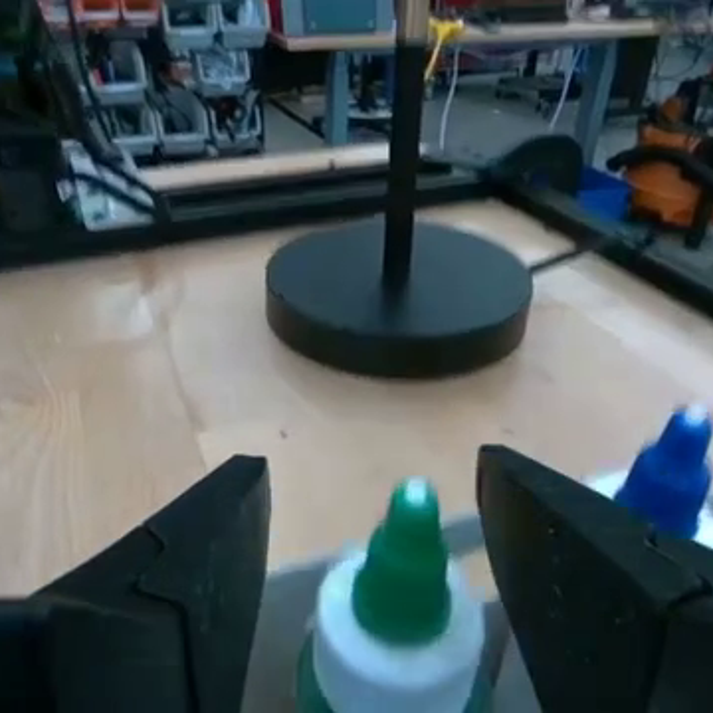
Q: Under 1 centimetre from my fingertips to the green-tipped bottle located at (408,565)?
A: no
